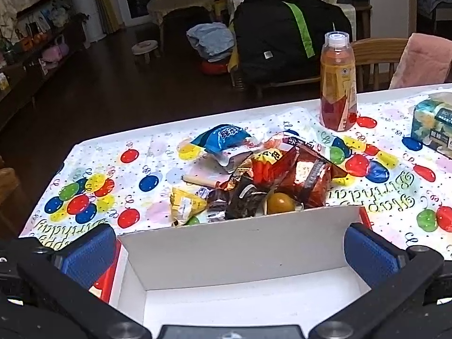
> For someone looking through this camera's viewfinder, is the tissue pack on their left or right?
right
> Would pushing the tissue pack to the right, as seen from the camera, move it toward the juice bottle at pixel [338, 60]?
no
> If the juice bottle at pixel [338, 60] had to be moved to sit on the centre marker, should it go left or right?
left
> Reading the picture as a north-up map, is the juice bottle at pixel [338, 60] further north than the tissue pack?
yes
